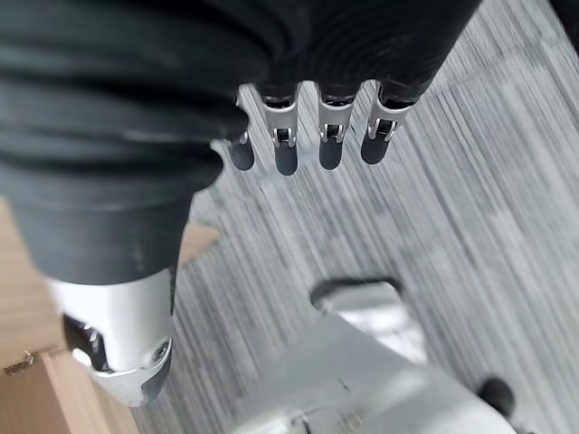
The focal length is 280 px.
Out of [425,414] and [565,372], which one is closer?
[425,414]

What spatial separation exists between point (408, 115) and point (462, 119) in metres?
0.095

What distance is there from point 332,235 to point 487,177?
0.958 ft

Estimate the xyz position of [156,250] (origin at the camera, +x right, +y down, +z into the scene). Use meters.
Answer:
(-0.025, 0.004, 0.061)

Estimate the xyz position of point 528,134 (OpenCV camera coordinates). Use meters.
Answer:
(0.451, -0.172, 0.507)

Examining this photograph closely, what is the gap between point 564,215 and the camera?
491mm

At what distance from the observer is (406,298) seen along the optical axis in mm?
534

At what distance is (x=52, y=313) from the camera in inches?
16.05

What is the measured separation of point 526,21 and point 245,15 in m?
0.749

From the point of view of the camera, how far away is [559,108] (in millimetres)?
500

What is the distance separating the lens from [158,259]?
0.207 ft

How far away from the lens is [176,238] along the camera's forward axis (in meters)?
0.066

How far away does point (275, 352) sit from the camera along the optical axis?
1.905ft

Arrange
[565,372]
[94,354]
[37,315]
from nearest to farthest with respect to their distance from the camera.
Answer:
[94,354] < [37,315] < [565,372]

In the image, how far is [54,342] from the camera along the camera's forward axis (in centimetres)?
50.9

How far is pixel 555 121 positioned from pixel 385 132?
1.870 ft

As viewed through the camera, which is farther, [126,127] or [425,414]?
[425,414]

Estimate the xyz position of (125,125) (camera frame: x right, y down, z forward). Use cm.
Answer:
(-2.3, -1.6, 4.4)

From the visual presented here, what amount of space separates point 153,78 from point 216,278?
590 millimetres

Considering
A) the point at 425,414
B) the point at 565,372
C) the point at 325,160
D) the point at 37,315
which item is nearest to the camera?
the point at 425,414

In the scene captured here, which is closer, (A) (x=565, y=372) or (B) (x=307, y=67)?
(B) (x=307, y=67)

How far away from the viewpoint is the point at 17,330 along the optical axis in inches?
15.06

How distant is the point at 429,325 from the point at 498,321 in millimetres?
115
